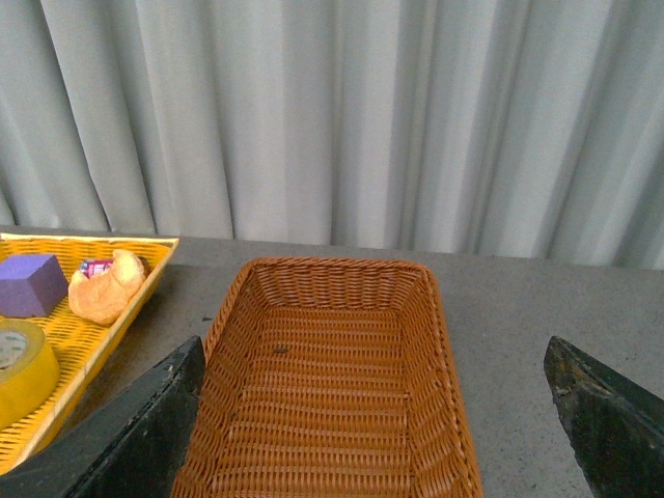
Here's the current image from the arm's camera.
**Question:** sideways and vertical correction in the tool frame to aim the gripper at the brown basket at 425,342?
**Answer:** It's 3.5 inches to the right and 8.9 inches down.

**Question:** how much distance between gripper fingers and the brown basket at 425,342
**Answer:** 13.8 inches from the fingertips.

